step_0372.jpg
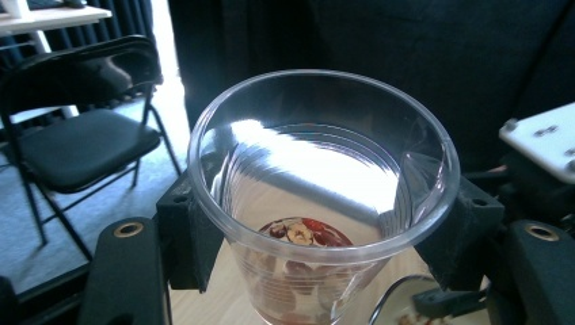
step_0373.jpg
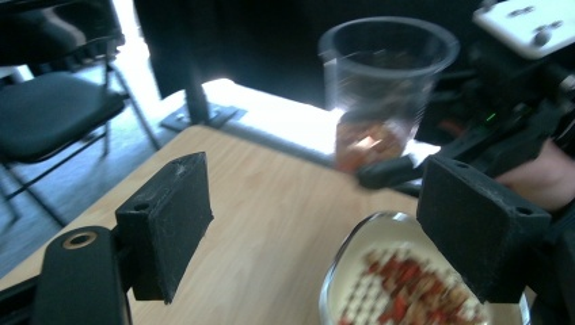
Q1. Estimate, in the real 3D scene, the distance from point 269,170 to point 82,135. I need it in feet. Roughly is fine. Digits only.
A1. 2

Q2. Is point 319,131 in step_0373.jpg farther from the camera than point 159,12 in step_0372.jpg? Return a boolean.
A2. false

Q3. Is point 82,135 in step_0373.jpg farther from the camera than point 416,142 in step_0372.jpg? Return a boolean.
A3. true

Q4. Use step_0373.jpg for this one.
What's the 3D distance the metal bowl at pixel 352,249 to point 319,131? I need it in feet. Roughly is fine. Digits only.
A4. 4

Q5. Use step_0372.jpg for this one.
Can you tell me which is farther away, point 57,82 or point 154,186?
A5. point 154,186

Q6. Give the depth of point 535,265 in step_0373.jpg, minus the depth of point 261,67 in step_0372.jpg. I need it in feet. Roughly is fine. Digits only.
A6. -4

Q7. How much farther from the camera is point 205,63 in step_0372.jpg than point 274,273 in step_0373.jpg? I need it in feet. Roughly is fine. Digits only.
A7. 3

